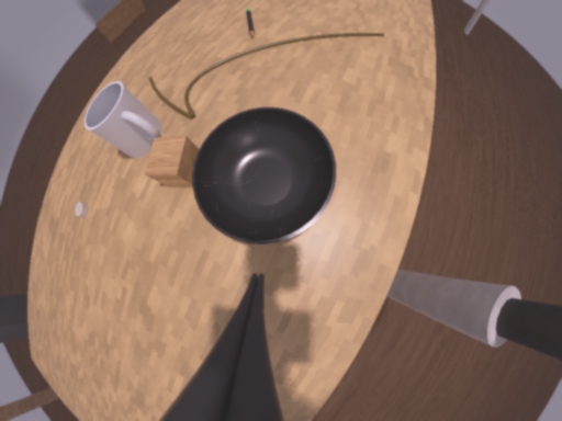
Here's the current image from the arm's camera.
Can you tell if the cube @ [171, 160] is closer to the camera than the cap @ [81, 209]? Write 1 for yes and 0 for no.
1
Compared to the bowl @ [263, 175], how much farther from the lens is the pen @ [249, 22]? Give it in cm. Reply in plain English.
Roughly 4.7 cm.
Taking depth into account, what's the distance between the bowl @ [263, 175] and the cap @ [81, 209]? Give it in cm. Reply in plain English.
Roughly 28.7 cm in a straight line.
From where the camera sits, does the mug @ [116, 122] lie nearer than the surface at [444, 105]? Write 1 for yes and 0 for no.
1
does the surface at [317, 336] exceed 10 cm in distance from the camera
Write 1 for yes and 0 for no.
1
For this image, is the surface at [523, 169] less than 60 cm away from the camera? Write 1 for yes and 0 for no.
0
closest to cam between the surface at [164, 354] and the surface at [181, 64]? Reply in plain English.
The surface at [164, 354], by the look of it.
